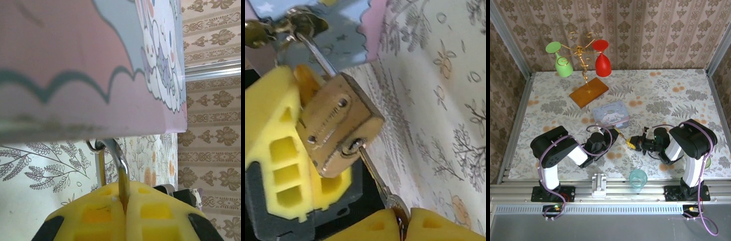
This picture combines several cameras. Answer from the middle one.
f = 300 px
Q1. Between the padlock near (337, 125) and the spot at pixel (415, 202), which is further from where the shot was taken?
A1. the spot at pixel (415, 202)

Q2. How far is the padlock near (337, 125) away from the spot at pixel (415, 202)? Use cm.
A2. 14.9 centimetres

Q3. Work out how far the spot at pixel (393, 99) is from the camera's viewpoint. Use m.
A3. 0.204 metres

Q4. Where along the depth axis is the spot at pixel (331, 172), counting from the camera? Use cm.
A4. 11.7 centimetres

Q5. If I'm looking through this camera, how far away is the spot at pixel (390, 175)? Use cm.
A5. 34.1 centimetres

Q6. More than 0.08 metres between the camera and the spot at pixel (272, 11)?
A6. yes

